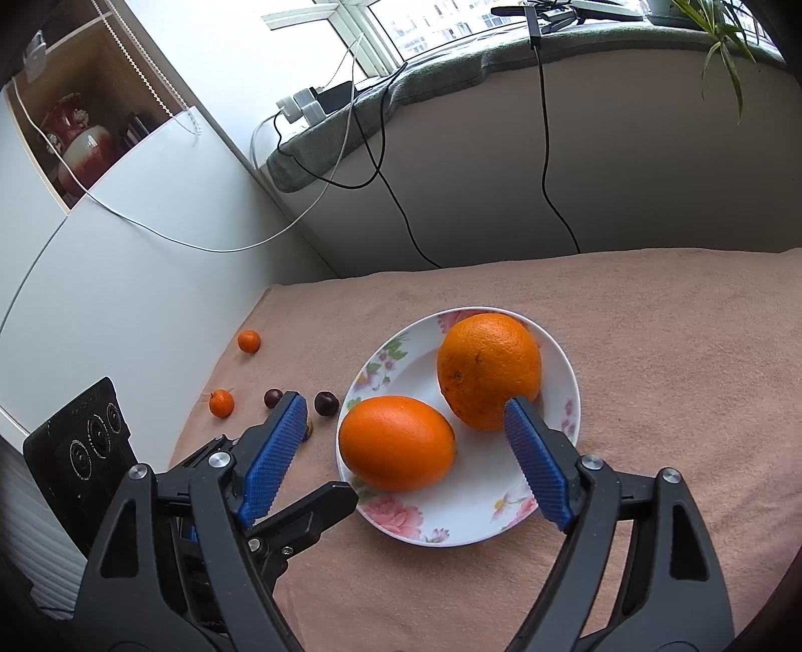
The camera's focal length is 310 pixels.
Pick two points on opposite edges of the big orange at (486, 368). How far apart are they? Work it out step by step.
Actual span ≈ 6.5 cm
Edge pixels: (448, 404), (528, 331)
Apparent span = √((528 - 448)² + (404 - 331)²) = 108 px
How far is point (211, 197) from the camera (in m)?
0.447
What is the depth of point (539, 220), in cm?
37.8
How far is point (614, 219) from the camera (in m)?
0.324
